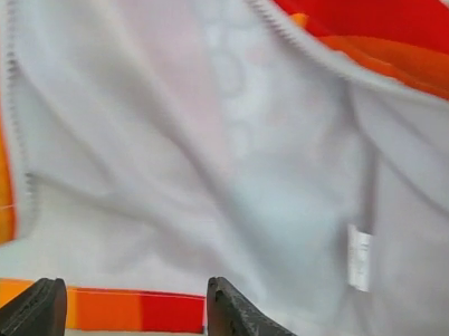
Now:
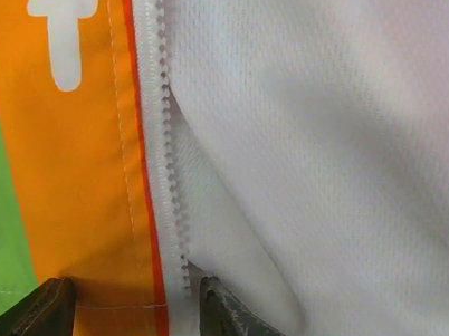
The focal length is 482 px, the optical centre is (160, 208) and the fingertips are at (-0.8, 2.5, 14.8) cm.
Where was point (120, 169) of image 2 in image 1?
out of view
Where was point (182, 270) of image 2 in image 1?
[24, 177]
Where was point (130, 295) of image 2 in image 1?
out of view
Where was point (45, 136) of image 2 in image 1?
out of view
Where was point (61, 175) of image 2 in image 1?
out of view
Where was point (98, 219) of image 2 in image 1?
out of view
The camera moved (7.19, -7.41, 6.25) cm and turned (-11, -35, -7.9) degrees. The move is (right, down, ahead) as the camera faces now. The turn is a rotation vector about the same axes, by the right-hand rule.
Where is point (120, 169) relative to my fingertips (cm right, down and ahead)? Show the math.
In image 1: out of view, so can't triangulate
Depth by eye ≈ 13.4 cm
Right of the camera = (x − centre x) × depth / focal length = (120 − 160) × 13.4 / 482 = -1.1 cm
Down from the camera = (y − centre y) × depth / focal length = (169 − 208) × 13.4 / 482 = -1.1 cm
Offset = (right, down, depth) − fingertips = (-1.1, -1.1, 13.4) − (-0.8, 2.5, 14.8) = (-0.3, -3.6, -1.4) cm
Between the fingers? no
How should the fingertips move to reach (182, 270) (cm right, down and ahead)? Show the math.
In image 1: (24, 177)
Lens distortion: small
Corrected for the turn = (24, 177) rotated by (11, 35, 7.9) degrees = (342, 79)
Disparity in y = 79 − 270 = -191 px
Pixels from centre = 79 − 208 = -129 px
Depth = (focal length × move down − pixels from centre × move ahead) / disparity = (482 × (-7.41) − (-129) × 6.25) / (-191) = (-3571.62 − (-806.25)) / (-191) = -2765.37 / (-191) = 14.5 cm
Right of the camera = (x − centre x) × depth / focal length = (182 − 160) × 14.5 / 482 = 0.7 cm
Down from the camera = (y − centre y) × depth / focal length = (270 − 208) × 14.5 / 482 = 1.9 cm
Offset = (right, down, depth) − fingertips = (0.7, 1.9, 14.5) − (-0.8, 2.5, 14.8) = (1.5, -0.6, -0.3) cm
Between the fingers? yes
